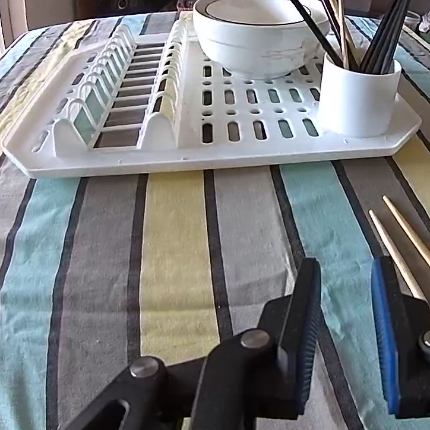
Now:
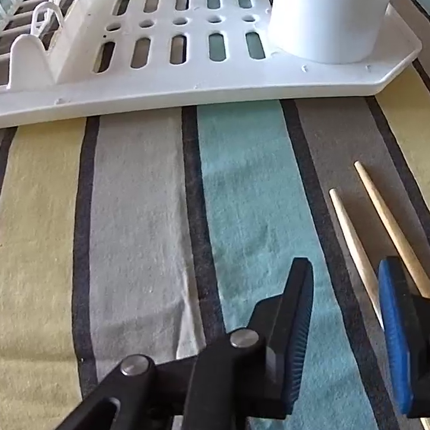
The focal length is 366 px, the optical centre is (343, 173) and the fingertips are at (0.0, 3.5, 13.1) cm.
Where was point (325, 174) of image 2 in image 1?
[365, 203]
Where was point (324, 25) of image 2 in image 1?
[355, 113]
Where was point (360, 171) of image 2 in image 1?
[386, 201]
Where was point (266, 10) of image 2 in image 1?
[313, 104]
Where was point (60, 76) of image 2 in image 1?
[179, 143]
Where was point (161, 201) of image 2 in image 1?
[266, 219]
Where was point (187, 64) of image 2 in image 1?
[268, 140]
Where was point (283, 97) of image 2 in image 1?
[333, 158]
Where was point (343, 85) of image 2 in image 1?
[371, 150]
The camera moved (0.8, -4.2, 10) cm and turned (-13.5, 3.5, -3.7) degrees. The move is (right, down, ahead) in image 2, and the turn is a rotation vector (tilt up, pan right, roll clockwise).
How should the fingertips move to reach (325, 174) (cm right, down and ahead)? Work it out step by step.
Same point in image 1: (365, 203)
Lens distortion: small
Without the rotation = (365, 203) rotated by (13.5, -3.5, 3.7) degrees = (343, 117)
Disparity in y = 117 - 174 = -57 px
Pixels from centre = 117 - 173 = -56 px
Depth = (focal length · move down - pixels from centre · move ahead) / disparity = (366 · (-4.2) - (-56) · 10) / (-57) = (-1537.2 - (-560)) / (-57) = -977.2 / (-57) = 17.1 cm
Right of the camera = (x - centre x) · depth / focal length = (325 - 343) · 17.1 / 366 = -0.8 cm
Down from the camera = (y - centre y) · depth / focal length = (174 - 173) · 17.1 / 366 = 0.0 cm
From the fingertips = (right, down, depth) - fingertips = (-0.8, 0.0, 17.1) - (0.0, 3.5, 13.1) = (-0.8, -3.5, 4.0) cm
Between the fingers? no
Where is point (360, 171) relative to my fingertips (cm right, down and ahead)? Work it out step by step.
Same point in image 1: (386, 201)
Lens distortion: small
Without the rotation = (386, 201) rotated by (13.5, -3.5, 3.7) degrees = (365, 116)
Disparity in y = 116 - 171 = -55 px
Pixels from centre = 116 - 173 = -57 px
Depth = (focal length · move down - pixels from centre · move ahead) / disparity = (366 · (-4.2) - (-57) · 10) / (-55) = (-1537.2 - (-570)) / (-55) = -967.2 / (-55) = 17.6 cm
Right of the camera = (x - centre x) · depth / focal length = (360 - 343) · 17.6 / 366 = 0.8 cm
Down from the camera = (y - centre y) · depth / focal length = (171 - 173) · 17.6 / 366 = -0.1 cm
From the fingertips = (right, down, depth) - fingertips = (0.8, -0.1, 17.6) - (0.0, 3.5, 13.1) = (0.8, -3.6, 4.5) cm
Between the fingers? no
